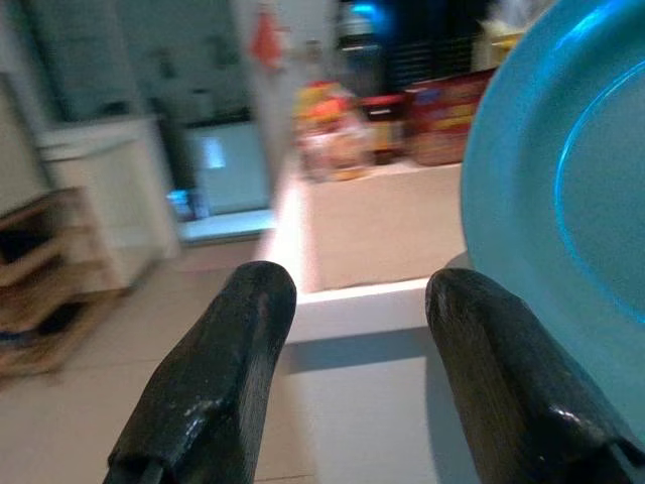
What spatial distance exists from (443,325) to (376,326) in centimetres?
18.2

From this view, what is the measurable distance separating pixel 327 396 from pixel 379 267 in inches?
4.22

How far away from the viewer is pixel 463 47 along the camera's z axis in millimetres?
824

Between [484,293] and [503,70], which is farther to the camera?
[503,70]

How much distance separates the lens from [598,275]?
7.22 inches

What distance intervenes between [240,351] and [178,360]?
1.0cm

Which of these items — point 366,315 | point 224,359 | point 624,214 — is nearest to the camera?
point 224,359

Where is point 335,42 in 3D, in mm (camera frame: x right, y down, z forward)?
(15, -358, 742)

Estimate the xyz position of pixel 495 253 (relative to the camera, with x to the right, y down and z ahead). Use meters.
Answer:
(0.078, 0.006, 0.190)

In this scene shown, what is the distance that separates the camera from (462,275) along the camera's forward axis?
0.312 ft

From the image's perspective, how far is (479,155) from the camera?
0.188 metres

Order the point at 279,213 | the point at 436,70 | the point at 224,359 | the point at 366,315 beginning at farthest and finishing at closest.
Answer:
the point at 436,70, the point at 279,213, the point at 366,315, the point at 224,359

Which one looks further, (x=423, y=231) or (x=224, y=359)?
(x=423, y=231)

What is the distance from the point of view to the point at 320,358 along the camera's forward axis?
298mm

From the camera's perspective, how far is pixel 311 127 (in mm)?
569

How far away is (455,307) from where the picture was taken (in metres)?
0.087

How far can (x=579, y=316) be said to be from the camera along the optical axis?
0.624 feet

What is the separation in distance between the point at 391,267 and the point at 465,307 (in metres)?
0.247

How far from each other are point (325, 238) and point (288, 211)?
0.380 ft

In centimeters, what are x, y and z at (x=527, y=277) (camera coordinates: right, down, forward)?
(9.4, 1.7, 19.1)

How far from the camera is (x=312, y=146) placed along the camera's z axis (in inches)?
22.49

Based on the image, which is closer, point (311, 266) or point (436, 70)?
point (311, 266)

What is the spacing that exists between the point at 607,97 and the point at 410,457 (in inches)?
11.78
